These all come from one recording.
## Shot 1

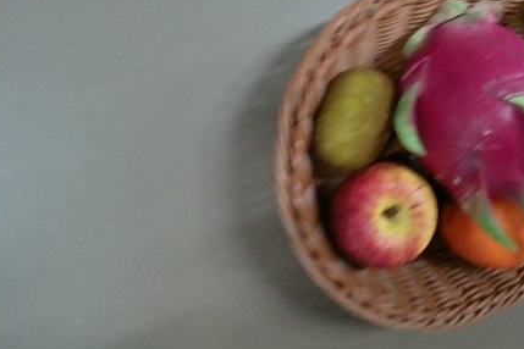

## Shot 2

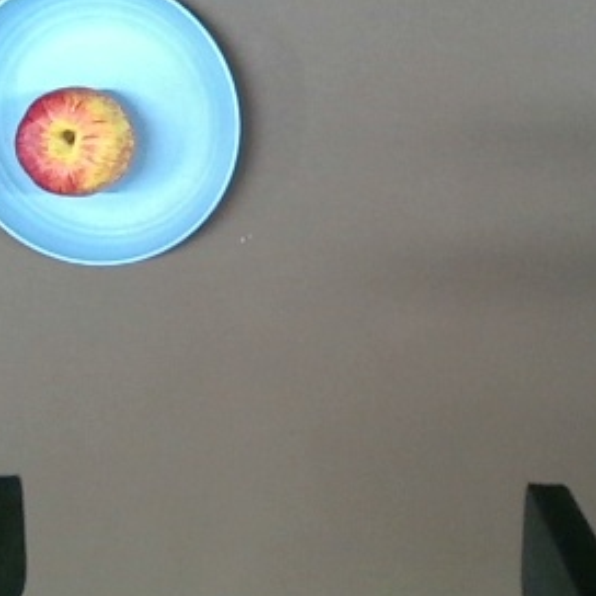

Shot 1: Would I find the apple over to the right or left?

right

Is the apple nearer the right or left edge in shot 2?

left

